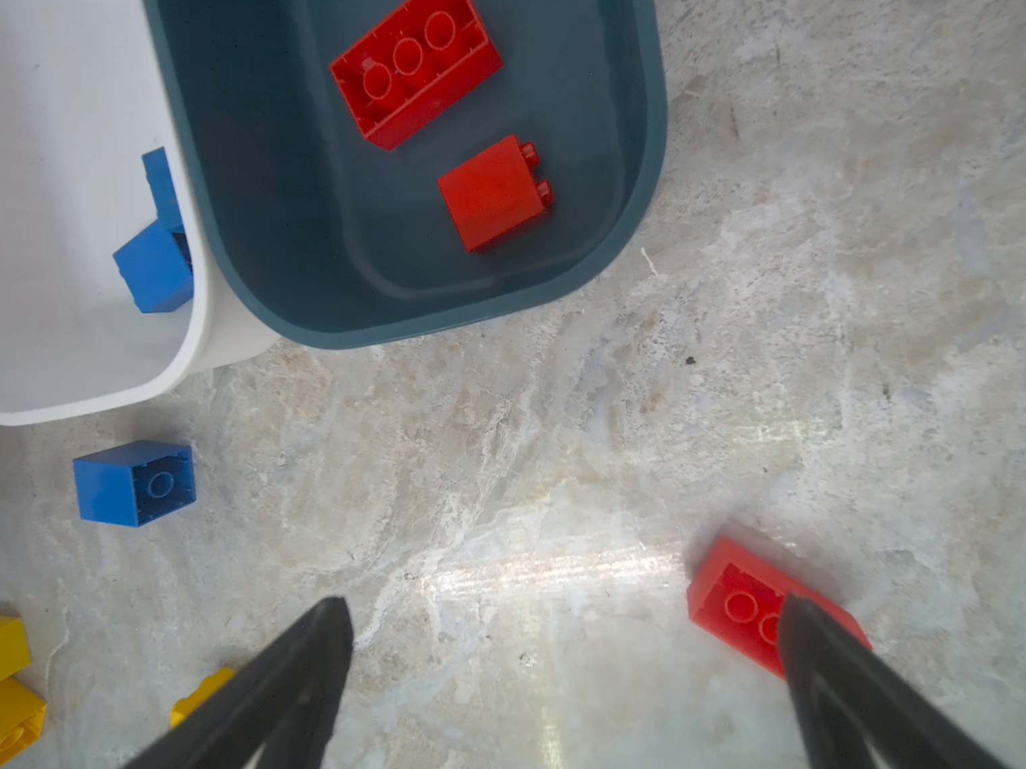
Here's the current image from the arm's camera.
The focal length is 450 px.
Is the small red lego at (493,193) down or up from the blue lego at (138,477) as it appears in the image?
up
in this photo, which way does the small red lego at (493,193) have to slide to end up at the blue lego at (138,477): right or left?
left
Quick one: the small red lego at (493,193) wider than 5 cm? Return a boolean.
False
